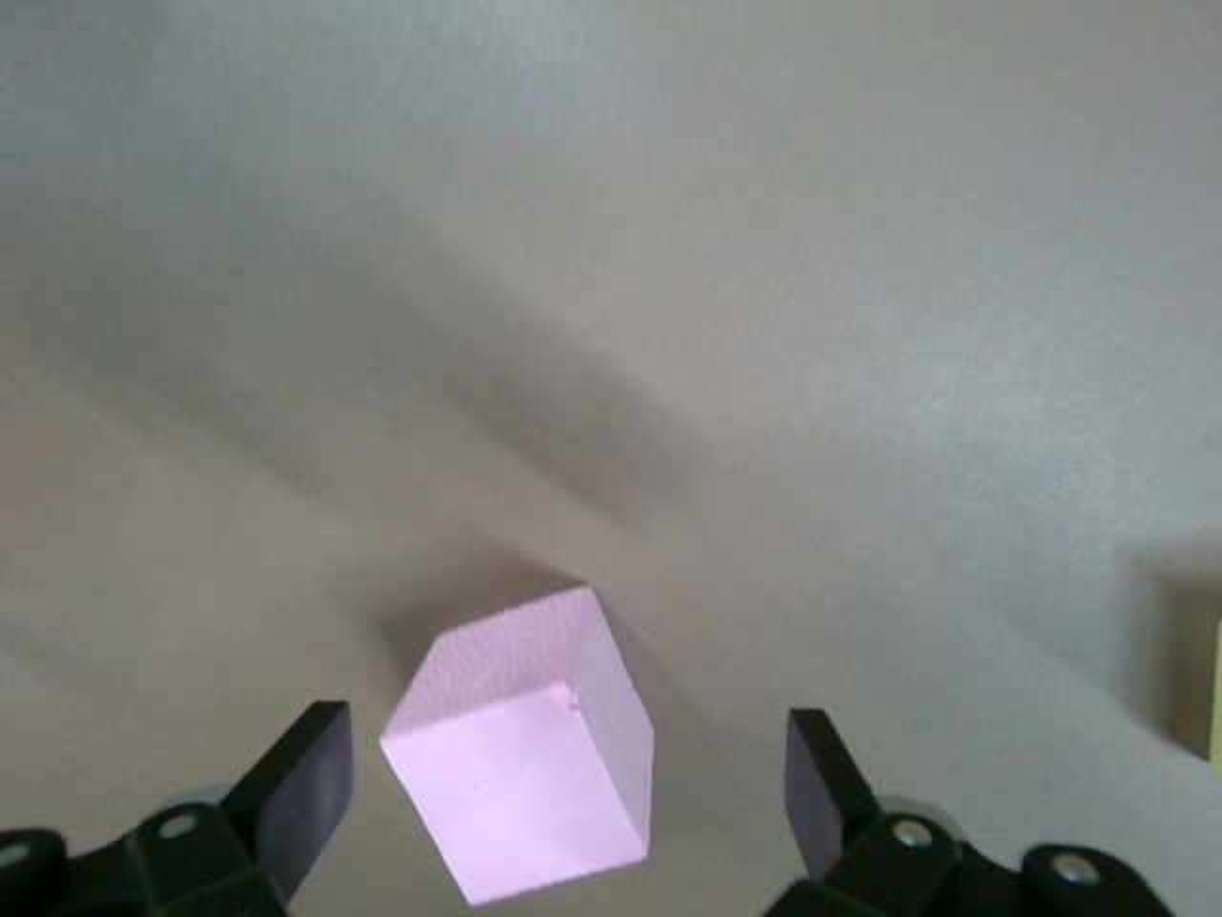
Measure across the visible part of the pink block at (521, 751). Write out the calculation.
Actual size ≈ 8.5 cm
Edges: (478, 622), (564, 879)
Size in the image = sqrt((564 - 478)^2 + (879 - 622)^2) = 271 px
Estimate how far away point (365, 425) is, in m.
0.247
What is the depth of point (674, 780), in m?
0.275
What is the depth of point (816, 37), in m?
0.204
